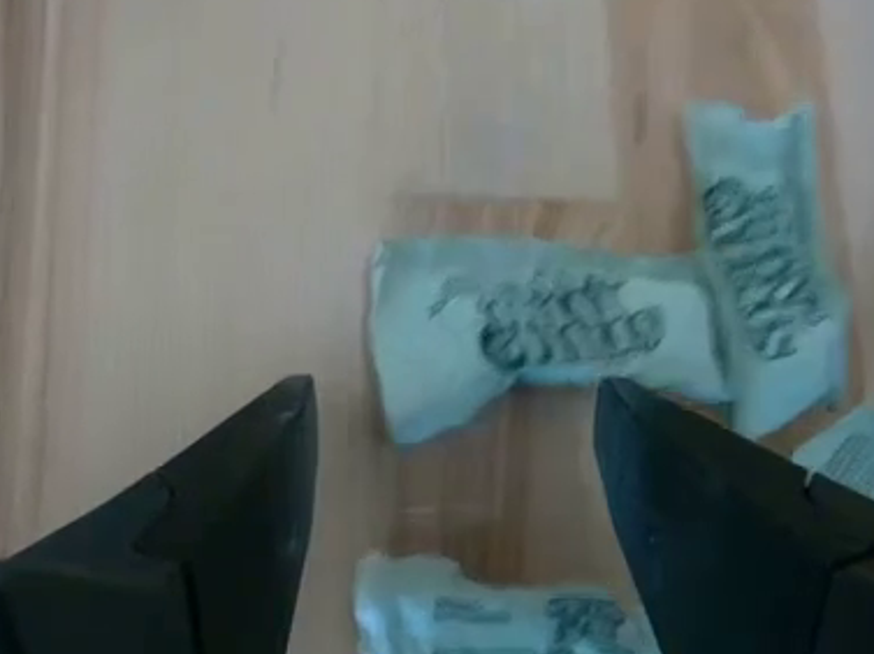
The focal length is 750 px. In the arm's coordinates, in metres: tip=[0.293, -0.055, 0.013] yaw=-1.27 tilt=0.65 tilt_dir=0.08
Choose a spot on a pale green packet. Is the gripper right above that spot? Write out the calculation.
Pale green packet: at (501, 314)
Spot straight below the gripper: (460, 410)
Offset right in the picture ≈ 0.008 m
Offset up in the picture ≈ 0.015 m
Picture right, in the arm's axes = (cos(yaw), sin(yaw)) = (cos(-1.27), sin(-1.27)) = (0.296, -0.955)
Picture up, in the arm's axes = (-sin(yaw), cos(yaw)) = (0.955, 0.296)
Move = offset right × picture right + offset up × picture up = 0.008 × (0.296, -0.955) + 0.015 × (0.955, 0.296) = (0.017, -0.003) m
Goal = tip + move = (0.293, -0.055) + (0.017, -0.003) = (0.310, -0.058) m
Length of the move = √(0.017² + (-0.003)²) = 0.017 m
Lined up (within 0.02 m)? 0.017 < 0.02, so yes
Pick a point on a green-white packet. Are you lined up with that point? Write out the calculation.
Green-white packet: at (752, 156)
Spot straight below the gripper: (460, 410)
Offset right in the picture ≈ 0.053 m
Offset up in the picture ≈ 0.044 m
Picture right, in the arm's axes = (cos(yaw), sin(yaw)) = (cos(-1.27), sin(-1.27)) = (0.296, -0.955)
Picture up, in the arm's axes = (-sin(yaw), cos(yaw)) = (0.955, 0.296)
Move = offset right × picture right + offset up × picture up = 0.053 × (0.296, -0.955) + 0.044 × (0.955, 0.296) = (0.058, -0.038) m
Goal = tip + move = (0.293, -0.055) + (0.058, -0.038) = (0.351, -0.093) m
Length of the move = √(0.058² + (-0.038)²) = 0.069 m
Lined up (within 0.02 m)? 0.069 ≥ 0.02, so no
